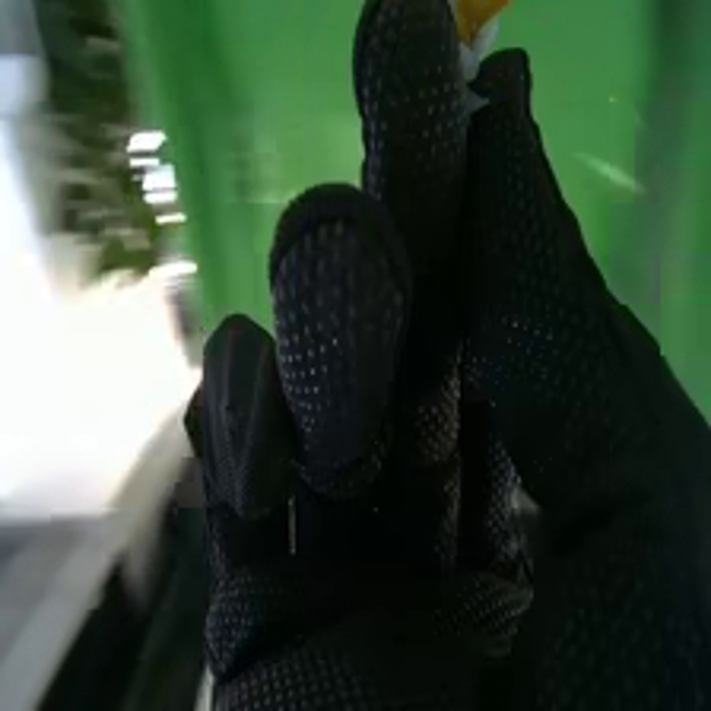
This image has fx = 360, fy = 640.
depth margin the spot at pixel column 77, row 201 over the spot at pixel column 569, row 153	1.49 m
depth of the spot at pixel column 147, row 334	3.12 m
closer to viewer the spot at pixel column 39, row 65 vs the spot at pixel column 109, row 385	the spot at pixel column 39, row 65
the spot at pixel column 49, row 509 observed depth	2.72 m
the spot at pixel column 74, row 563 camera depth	2.61 m
